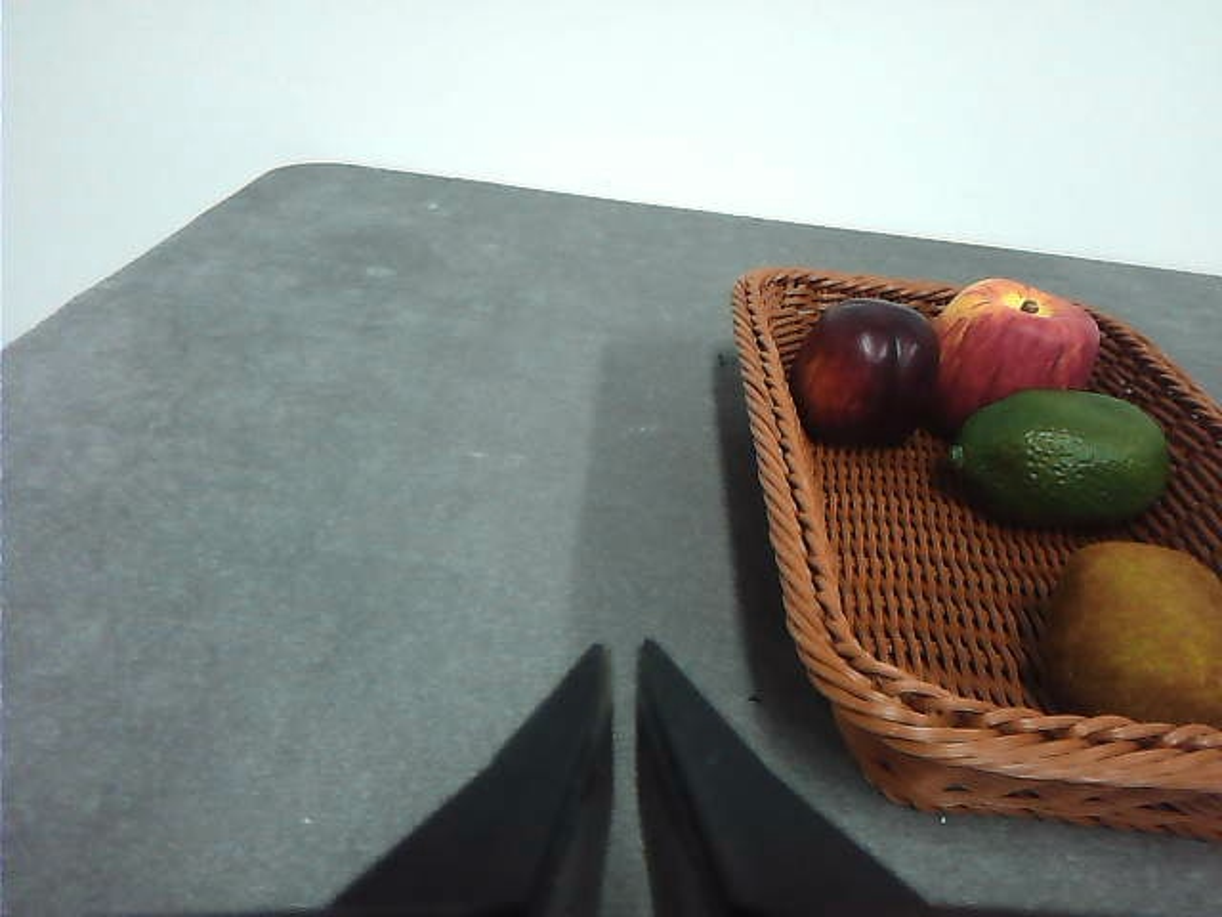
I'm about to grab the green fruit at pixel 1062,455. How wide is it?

Around 5.4 centimetres

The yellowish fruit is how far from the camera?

Around 24.6 centimetres

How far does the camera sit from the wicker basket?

Around 21.4 centimetres

